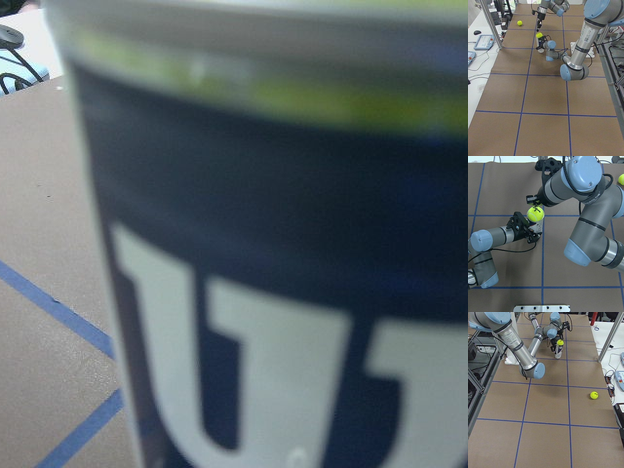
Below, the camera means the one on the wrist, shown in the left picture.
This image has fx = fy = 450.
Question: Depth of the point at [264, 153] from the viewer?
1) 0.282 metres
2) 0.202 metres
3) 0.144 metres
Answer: 3

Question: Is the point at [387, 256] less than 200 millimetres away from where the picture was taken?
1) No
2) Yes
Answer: 2

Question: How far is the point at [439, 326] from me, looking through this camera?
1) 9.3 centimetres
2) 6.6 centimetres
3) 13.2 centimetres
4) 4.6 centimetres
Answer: 3

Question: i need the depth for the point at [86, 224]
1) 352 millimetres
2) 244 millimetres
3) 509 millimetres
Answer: 1

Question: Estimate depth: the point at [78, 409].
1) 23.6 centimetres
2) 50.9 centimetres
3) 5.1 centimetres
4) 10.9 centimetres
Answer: 1

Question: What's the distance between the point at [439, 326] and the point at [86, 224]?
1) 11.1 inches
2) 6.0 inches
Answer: 1

